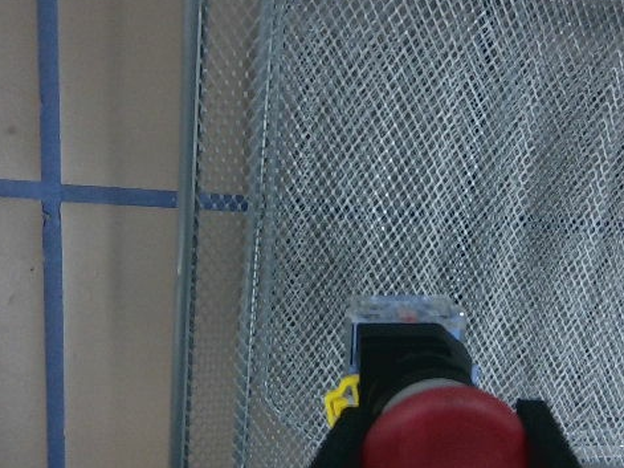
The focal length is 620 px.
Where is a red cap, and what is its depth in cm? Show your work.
Location: (441, 454)
Edge pixels: (362, 460), (525, 460)
Apparent span = 525 - 362 = 163 px
Real span ~ 3.6 cm
Depth = focal length * real span / apparent span = 620 * 3.6 / 163 = 13.7 cm
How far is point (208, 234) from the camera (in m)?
0.36
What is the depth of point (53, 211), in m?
0.34
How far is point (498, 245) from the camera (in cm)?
36.8
